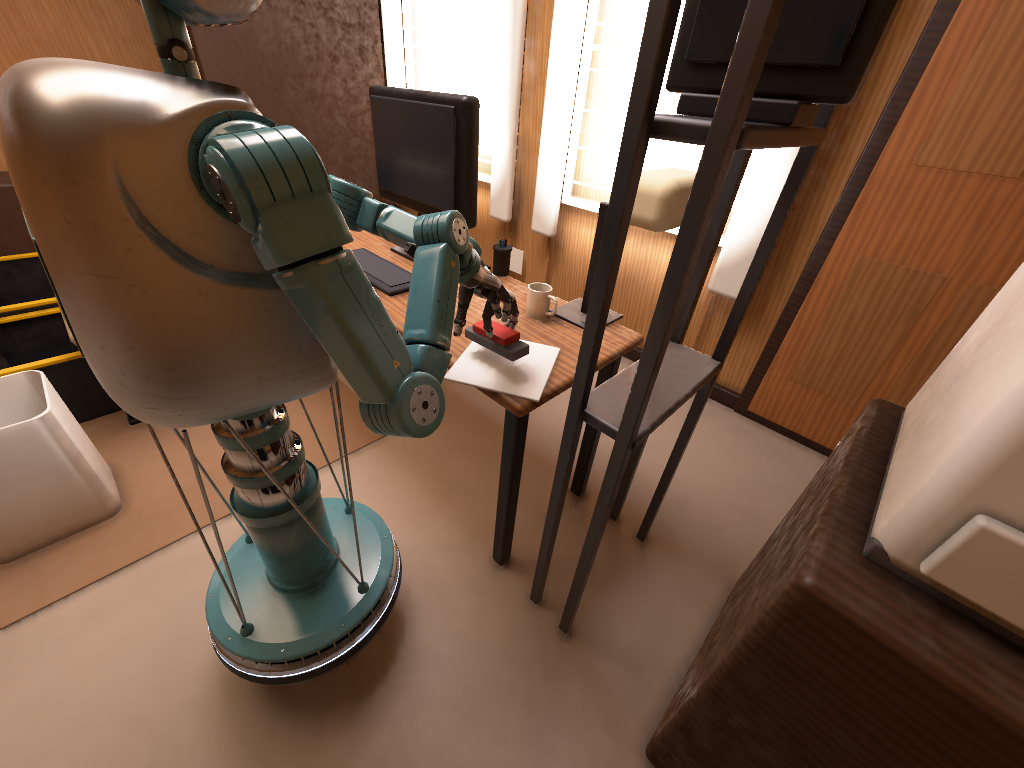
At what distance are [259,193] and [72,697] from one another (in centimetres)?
144.2

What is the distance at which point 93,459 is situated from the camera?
4.573 ft

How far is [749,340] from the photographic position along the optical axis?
2.09m

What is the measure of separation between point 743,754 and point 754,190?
185.5cm

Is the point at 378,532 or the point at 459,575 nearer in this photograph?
the point at 378,532

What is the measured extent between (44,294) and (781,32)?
3.68m

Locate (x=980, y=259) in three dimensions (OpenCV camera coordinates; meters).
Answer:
(1.607, -0.427, 1.410)

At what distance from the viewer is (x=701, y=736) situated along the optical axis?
82.4 centimetres

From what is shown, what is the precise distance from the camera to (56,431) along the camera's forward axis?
48.16 inches

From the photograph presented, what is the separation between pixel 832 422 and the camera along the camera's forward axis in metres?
1.91

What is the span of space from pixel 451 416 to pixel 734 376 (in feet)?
4.99

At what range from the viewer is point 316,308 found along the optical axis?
0.47 m

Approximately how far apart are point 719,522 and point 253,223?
5.807 ft

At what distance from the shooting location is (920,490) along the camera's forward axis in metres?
0.52

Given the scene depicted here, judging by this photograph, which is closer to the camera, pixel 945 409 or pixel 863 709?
pixel 863 709

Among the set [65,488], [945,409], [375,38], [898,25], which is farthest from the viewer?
[375,38]

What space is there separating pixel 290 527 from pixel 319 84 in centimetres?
308.4

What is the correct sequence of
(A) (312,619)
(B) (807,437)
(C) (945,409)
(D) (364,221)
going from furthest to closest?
1. (B) (807,437)
2. (A) (312,619)
3. (D) (364,221)
4. (C) (945,409)

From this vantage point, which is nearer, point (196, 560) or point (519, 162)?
point (196, 560)

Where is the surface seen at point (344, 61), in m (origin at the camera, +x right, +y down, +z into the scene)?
(-1.139, -2.193, 2.797)

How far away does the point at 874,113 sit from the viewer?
1502 mm

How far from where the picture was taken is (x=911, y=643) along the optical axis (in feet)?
1.62

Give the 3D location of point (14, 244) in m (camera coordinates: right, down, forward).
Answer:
(-2.849, -0.799, 2.356)
